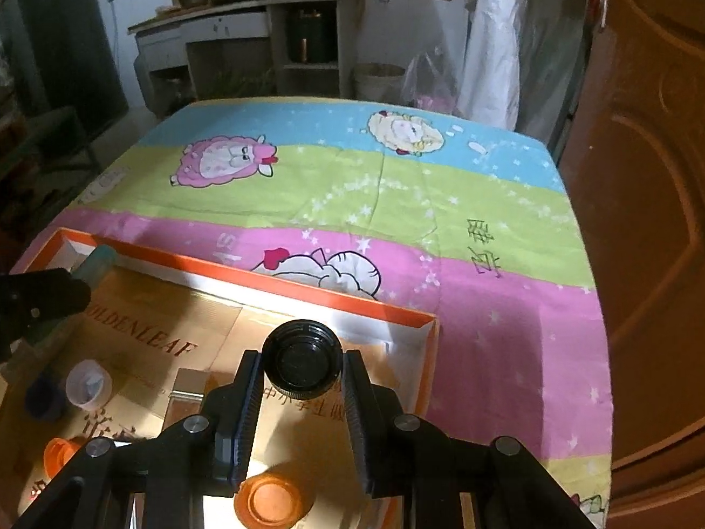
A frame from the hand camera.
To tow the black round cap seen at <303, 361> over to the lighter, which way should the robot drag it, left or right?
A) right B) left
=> B
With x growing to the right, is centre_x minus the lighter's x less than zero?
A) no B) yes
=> A
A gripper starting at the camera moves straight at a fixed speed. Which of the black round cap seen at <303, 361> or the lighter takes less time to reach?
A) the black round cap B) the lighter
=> A
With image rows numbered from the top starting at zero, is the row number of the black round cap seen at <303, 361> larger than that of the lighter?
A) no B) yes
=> B
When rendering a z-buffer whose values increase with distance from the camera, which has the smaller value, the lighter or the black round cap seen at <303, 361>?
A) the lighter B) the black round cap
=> B
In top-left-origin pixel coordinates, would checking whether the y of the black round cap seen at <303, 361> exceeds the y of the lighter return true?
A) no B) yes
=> B
